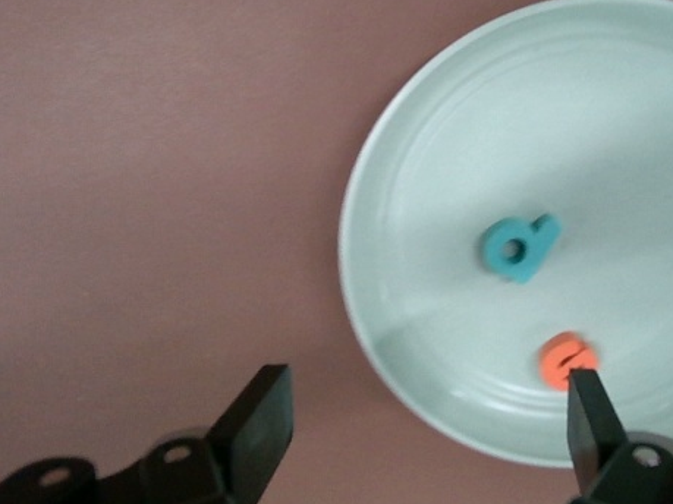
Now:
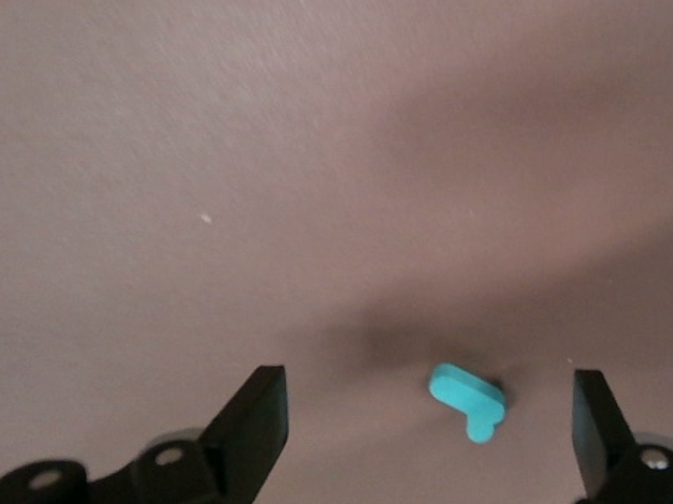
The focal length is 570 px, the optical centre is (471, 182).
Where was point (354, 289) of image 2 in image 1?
out of view
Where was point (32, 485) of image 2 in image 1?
on the gripper
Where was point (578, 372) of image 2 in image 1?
on the gripper
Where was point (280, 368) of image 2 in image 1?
on the gripper
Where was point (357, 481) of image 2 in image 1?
out of view
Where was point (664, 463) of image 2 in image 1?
on the gripper
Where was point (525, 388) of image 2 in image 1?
out of view
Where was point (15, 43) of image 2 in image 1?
out of view
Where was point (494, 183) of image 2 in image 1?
hidden
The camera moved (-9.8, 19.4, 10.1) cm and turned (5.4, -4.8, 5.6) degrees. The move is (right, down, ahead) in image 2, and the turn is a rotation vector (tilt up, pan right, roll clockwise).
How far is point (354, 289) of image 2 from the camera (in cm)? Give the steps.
In image 1: out of view, so can't triangulate
Depth ≈ 17.6 cm
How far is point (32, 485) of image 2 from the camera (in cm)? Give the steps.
In image 1: it moves with the camera, so can't triangulate
Depth ≈ 9.8 cm
